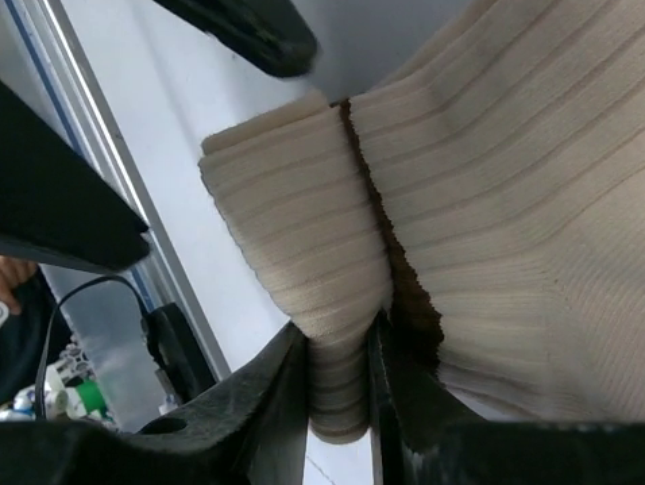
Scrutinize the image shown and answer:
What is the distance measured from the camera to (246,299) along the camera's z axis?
238mm

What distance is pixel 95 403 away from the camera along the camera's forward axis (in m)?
0.81

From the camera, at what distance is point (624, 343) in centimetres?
9.0

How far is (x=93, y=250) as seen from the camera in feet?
0.34

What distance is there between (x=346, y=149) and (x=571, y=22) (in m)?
0.05

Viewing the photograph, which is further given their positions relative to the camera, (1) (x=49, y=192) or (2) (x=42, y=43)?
(2) (x=42, y=43)

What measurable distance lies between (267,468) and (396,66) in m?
0.09

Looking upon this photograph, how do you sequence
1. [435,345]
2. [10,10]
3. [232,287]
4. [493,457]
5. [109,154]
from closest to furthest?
[493,457] → [435,345] → [232,287] → [109,154] → [10,10]

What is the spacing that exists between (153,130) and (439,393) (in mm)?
210

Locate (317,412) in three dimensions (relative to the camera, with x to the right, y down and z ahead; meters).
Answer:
(-0.001, 0.043, 0.133)

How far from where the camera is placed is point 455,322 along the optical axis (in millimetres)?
118

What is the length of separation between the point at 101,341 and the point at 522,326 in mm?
567

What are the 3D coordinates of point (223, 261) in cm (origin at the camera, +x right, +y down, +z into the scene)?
(-4.5, 0.9, 24.4)

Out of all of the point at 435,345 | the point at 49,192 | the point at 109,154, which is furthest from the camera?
the point at 109,154

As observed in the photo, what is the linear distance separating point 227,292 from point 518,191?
180mm

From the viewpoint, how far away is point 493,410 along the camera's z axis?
0.12m

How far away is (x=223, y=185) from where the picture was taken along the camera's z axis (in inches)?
4.82

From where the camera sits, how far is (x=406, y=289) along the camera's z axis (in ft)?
0.42

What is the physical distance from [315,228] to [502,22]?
57mm

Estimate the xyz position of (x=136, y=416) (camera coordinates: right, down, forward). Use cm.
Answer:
(-20.4, 19.2, 59.1)

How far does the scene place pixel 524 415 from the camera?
113 millimetres

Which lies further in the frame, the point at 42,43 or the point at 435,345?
the point at 42,43

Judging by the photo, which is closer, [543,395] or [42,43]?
[543,395]
